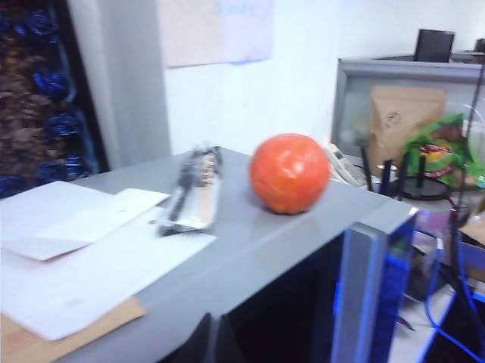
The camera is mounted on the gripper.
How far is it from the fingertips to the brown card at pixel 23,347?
14.5 cm
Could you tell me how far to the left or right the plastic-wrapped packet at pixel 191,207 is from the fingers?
4.6 cm left
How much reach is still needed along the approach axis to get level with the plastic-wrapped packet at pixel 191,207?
20.2 cm
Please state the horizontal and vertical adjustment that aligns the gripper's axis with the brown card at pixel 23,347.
10.9 cm left and 8.3 cm down
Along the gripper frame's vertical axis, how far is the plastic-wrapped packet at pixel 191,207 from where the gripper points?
9.5 cm down
